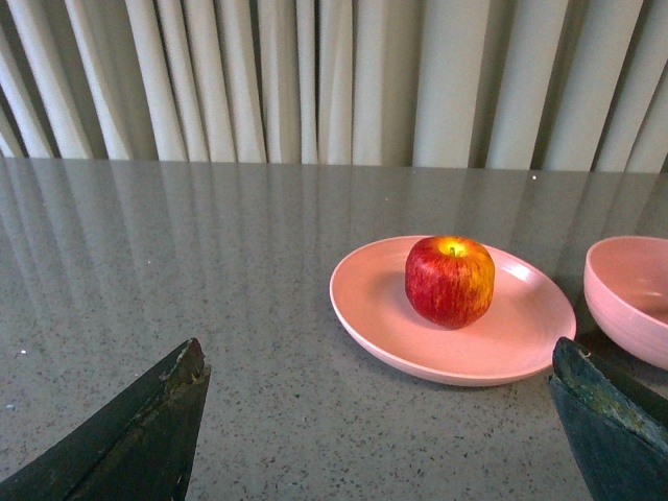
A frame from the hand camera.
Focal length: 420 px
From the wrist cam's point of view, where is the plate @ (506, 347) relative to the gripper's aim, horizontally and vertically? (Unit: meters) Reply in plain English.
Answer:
0.124 m to the right and 0.149 m down to line up with the plate.
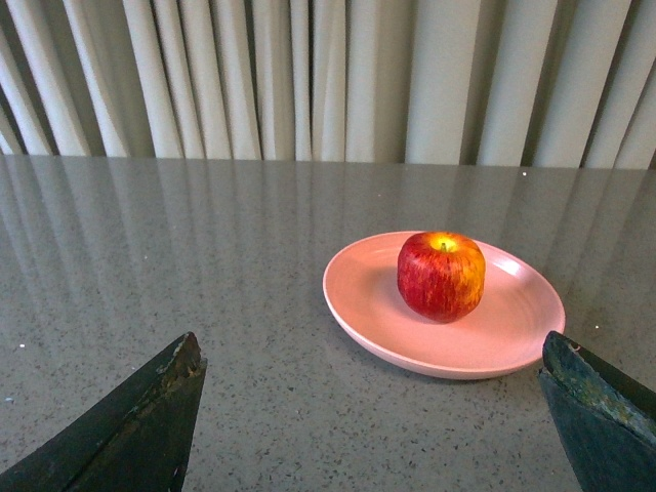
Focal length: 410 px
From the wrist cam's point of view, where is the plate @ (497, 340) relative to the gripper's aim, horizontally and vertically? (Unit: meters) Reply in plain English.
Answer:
0.124 m to the right and 0.150 m down to line up with the plate.
